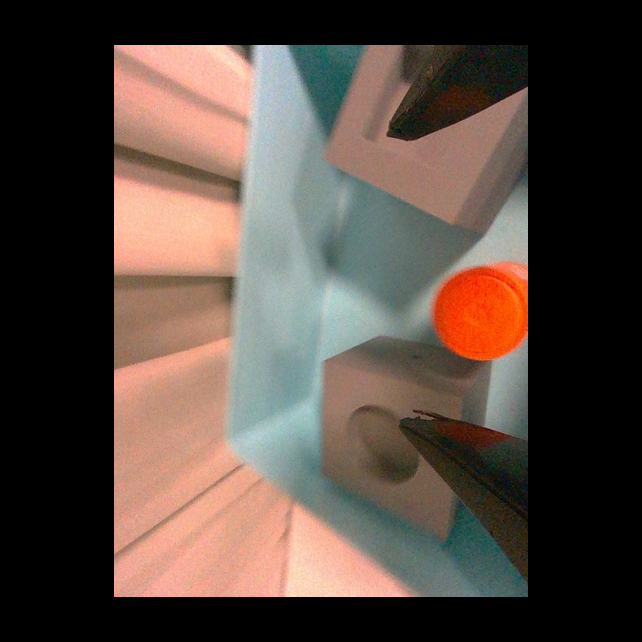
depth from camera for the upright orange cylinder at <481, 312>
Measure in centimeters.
15.9 cm
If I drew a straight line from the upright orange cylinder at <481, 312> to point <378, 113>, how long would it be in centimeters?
11.9 cm
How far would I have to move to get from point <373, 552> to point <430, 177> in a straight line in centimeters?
21.6 cm
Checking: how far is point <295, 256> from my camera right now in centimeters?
27.4 cm
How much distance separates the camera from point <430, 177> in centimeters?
17.1 cm
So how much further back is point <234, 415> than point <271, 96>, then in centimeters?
6.3 cm
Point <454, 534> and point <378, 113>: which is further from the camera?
point <454, 534>
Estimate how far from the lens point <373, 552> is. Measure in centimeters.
20.6 cm
